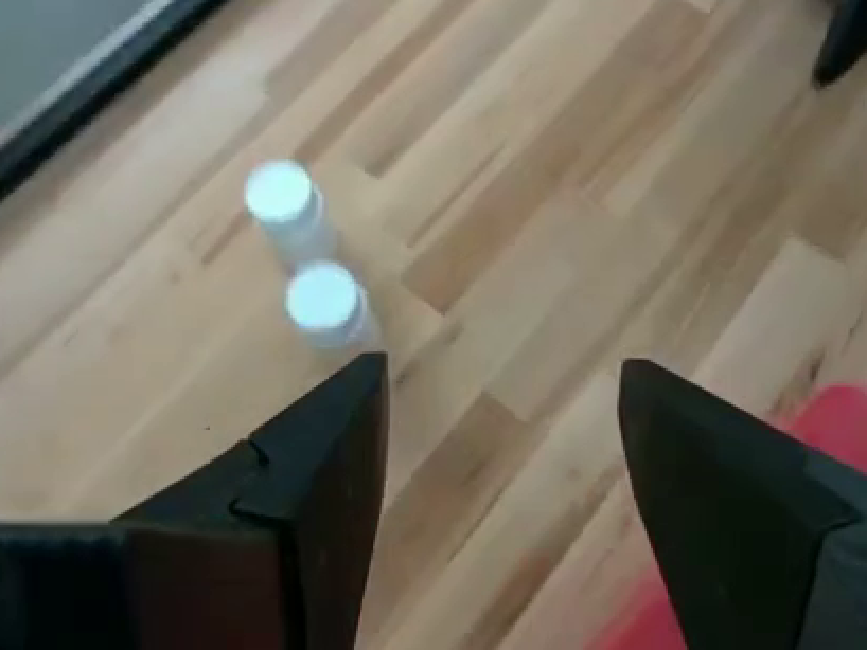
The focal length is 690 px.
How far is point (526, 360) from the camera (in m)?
0.402
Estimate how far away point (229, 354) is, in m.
0.408
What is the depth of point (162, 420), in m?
0.395
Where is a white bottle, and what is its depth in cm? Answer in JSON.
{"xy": [285, 202], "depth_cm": 36.2}
